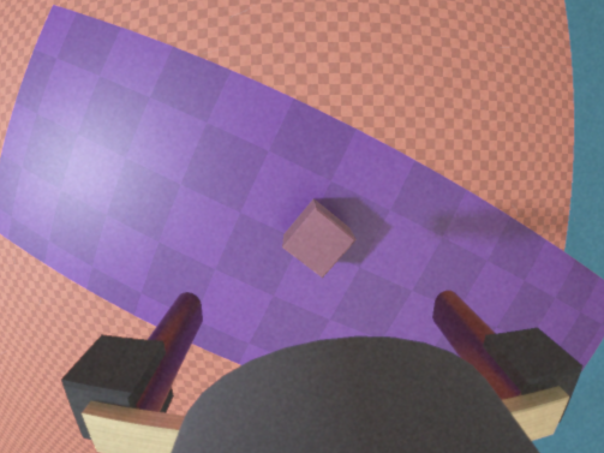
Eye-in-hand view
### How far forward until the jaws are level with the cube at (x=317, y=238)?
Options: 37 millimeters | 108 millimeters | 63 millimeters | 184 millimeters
108 millimeters

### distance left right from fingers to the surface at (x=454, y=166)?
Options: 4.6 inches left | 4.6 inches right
4.6 inches right

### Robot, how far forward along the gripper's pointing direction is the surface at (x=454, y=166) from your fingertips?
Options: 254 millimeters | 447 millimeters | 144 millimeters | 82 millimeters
144 millimeters

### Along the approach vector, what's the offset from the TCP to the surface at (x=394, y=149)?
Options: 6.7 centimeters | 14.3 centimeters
14.3 centimeters

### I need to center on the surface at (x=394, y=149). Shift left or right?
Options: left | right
right

